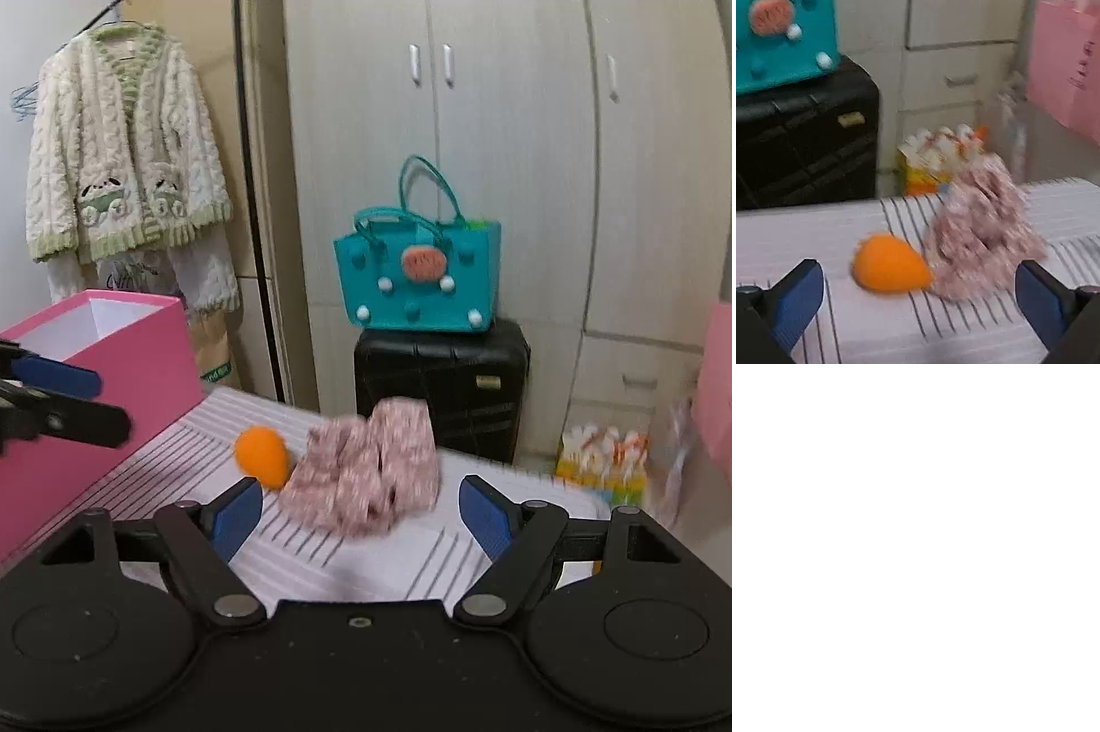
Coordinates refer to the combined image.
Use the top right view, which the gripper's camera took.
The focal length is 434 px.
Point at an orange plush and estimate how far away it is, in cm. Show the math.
Pixel: (889, 270)
Edges: (850, 269), (923, 258)
Span in the image = √((923 - 850)² + (269 - 258)²) = 74 px
Actual span ≈ 4.9 cm
Distance from the camera = focal length · actual span / span in the image = 434 · 4.9 / 74 = 28.7 cm
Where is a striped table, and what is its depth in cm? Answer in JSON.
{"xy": [969, 360], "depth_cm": 25.0}
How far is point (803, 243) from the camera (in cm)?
31.7
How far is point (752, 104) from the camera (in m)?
0.74
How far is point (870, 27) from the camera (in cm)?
97.4
